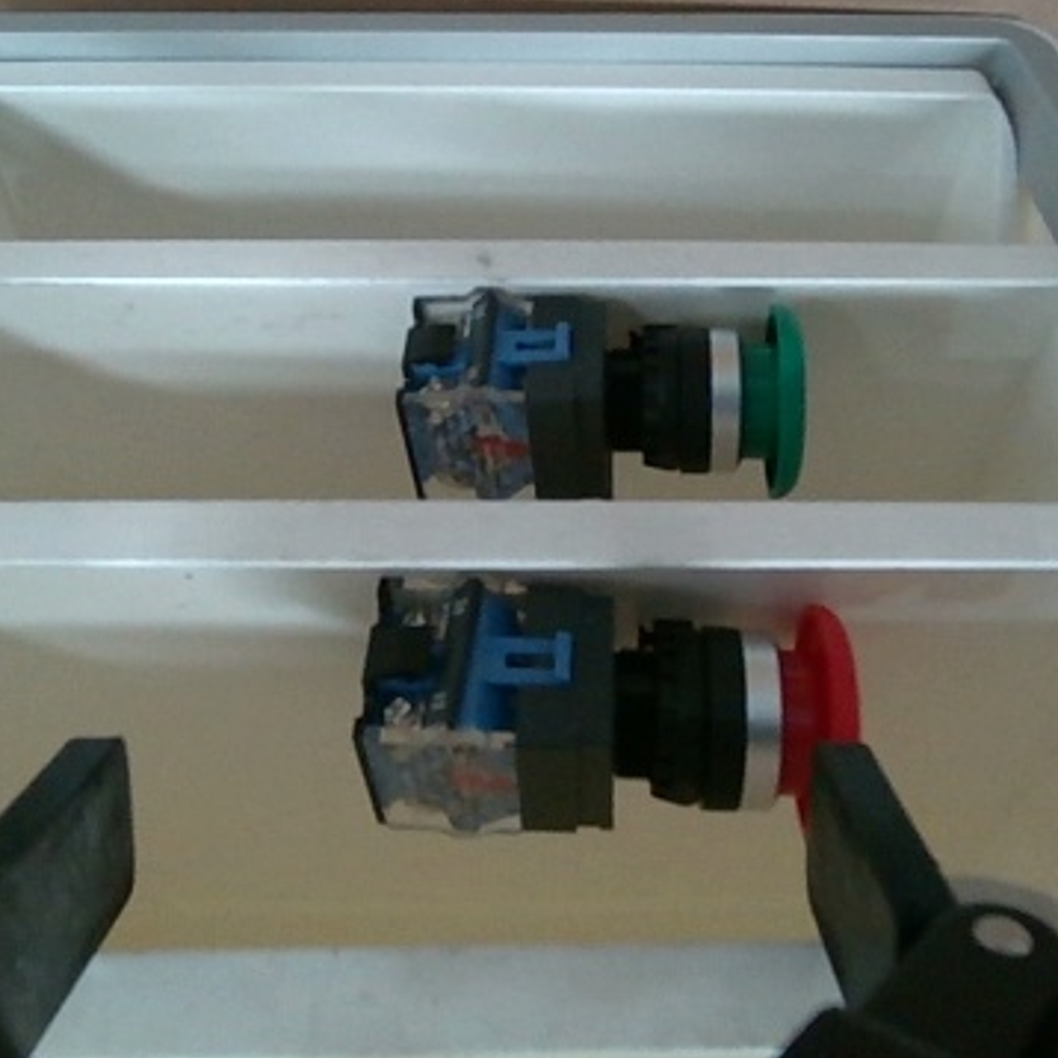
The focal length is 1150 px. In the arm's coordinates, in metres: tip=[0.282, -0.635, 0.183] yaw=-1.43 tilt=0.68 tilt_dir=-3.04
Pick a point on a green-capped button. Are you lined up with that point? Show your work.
Green-capped button: at (610, 397)
Spot straight below the gripper: (480, 683)
Gap right in the picture ≈ 0.021 m
Gap up in the picture ≈ 0.002 m
Picture right, in the arm's axes = (cos(yaw), sin(yaw)) = (cos(-1.43), sin(-1.43)) = (0.140, -0.990)
Picture up, in the arm's axes = (-sin(yaw), cos(yaw)) = (0.990, 0.140)
Move = gap right · picture right + gap up · picture up = 0.021 · (0.140, -0.990) + 0.002 · (0.990, 0.140) = (0.005, -0.021) m
Target = tip + move = (0.282, -0.635) + (0.005, -0.021) = (0.287, -0.656) m
Distance to move = √(0.005² + (-0.021)²) = 0.022 m
Lined up (within 0.02 m)? 0.022 ≥ 0.02, so no
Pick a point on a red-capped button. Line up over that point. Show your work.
Red-capped button: at (610, 701)
Spot straight below the gripper: (480, 683)
Gap right in the picture ≈ 0.021 m
Gap up in the picture ≈ -0.003 m
Picture right, in the arm's axes = (cos(yaw), sin(yaw)) = (cos(-1.43), sin(-1.43)) = (0.140, -0.990)
Picture up, in the arm's axes = (-sin(yaw), cos(yaw)) = (0.990, 0.140)
Move = gap right · picture right + gap up · picture up = 0.021 · (0.140, -0.990) + (-0.003) · (0.990, 0.140) = (0.000, -0.021) m
Target = tip + move = (0.282, -0.635) + (0.000, -0.021) = (0.282, -0.656) m
Distance to move = √(0.000² + (-0.021)²) = 0.021 m
Already lined up (within 0.02 m)? 0.021 ≥ 0.02, so no
